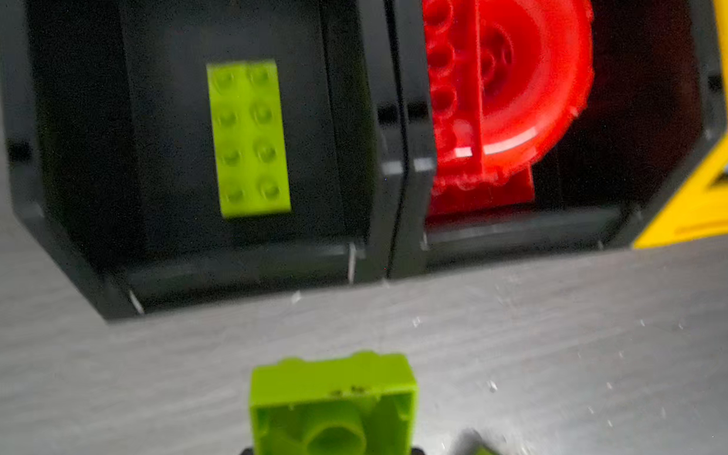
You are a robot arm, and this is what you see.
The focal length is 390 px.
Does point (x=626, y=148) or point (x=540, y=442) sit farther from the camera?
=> point (x=540, y=442)
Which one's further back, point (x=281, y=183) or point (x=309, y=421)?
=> point (x=281, y=183)
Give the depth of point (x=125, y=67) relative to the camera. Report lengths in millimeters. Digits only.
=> 183
